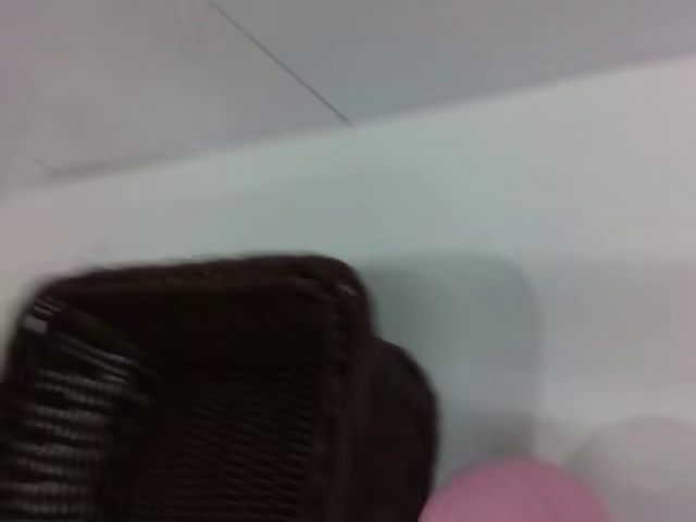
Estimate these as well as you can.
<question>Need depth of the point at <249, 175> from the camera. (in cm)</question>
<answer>50.2 centimeters</answer>
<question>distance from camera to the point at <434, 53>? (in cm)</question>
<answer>36.6 centimeters</answer>
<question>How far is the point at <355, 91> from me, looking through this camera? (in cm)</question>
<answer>41.4 centimeters</answer>
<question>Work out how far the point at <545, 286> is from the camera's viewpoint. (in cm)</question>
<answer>32.7 centimeters</answer>
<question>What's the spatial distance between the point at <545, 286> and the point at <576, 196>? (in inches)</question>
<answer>2.0 inches</answer>
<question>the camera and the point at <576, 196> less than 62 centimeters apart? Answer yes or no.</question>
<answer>yes</answer>
